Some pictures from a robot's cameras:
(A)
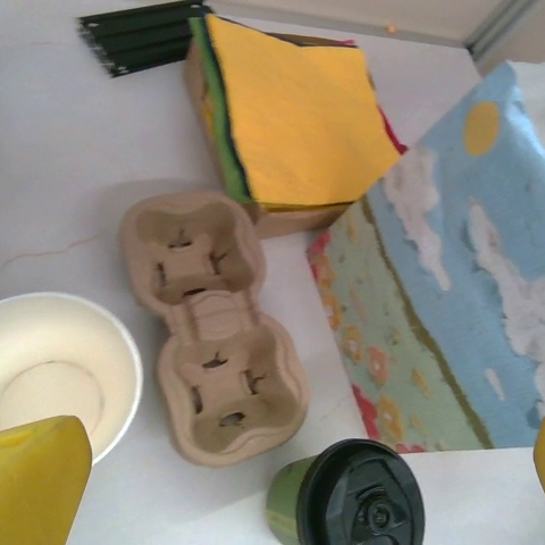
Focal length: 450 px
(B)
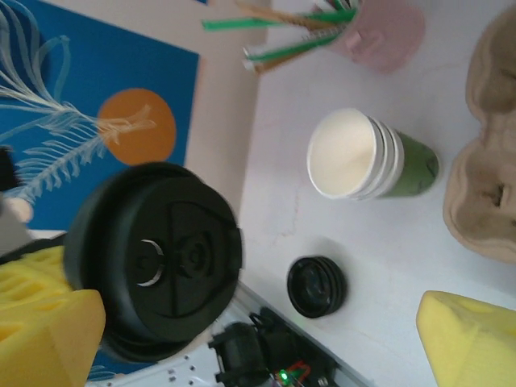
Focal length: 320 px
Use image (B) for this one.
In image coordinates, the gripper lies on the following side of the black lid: right.
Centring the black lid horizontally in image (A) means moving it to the left.
